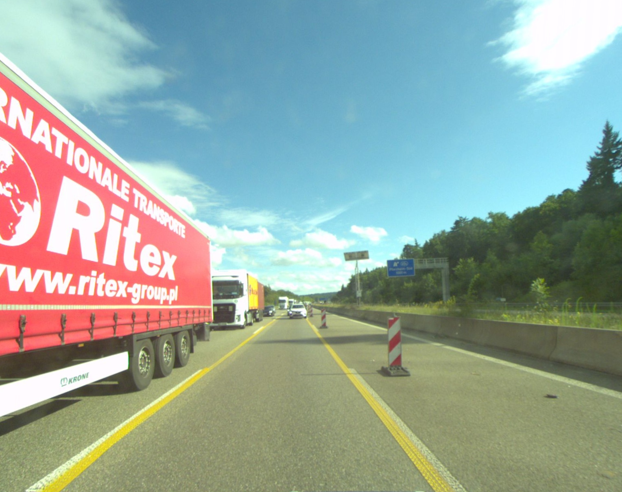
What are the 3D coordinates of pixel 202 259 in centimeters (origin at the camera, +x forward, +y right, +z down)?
(1134, -339, 44)

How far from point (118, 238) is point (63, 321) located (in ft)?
5.87

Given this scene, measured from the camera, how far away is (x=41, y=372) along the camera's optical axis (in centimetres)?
460

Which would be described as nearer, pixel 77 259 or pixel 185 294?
pixel 77 259

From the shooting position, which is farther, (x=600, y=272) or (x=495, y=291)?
(x=495, y=291)

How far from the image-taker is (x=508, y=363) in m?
9.12

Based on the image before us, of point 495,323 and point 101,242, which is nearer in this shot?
point 101,242

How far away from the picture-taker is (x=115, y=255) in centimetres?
559

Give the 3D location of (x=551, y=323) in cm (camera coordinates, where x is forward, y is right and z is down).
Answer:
(1045, 668, 218)

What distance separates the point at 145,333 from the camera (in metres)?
6.63

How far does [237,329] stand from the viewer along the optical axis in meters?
24.0

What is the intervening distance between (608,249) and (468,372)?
1555 inches

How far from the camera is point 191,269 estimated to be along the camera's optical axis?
10024 mm

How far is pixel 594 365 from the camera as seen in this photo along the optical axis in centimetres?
754

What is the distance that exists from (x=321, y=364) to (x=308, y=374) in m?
1.29

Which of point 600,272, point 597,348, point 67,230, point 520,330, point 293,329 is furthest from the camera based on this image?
point 600,272

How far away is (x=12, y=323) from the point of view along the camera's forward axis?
359cm

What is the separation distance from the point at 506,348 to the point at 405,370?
414 centimetres

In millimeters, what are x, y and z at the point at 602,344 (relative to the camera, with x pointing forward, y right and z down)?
(7556, 5874, 2018)

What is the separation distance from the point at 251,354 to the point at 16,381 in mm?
8210

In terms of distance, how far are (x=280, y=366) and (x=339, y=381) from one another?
2.40 meters

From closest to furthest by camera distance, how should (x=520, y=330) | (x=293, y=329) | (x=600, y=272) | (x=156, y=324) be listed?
1. (x=156, y=324)
2. (x=520, y=330)
3. (x=293, y=329)
4. (x=600, y=272)

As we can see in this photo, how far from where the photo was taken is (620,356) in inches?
280
